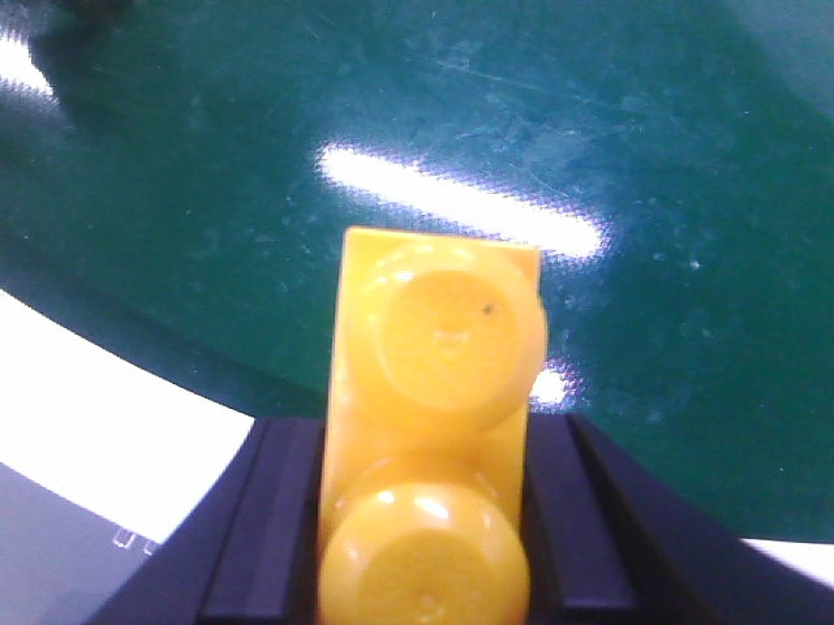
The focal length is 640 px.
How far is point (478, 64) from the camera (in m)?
0.45
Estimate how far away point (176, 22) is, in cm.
45.6
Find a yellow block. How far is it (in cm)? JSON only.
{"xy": [441, 337], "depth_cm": 8.4}
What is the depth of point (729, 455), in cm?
32.7
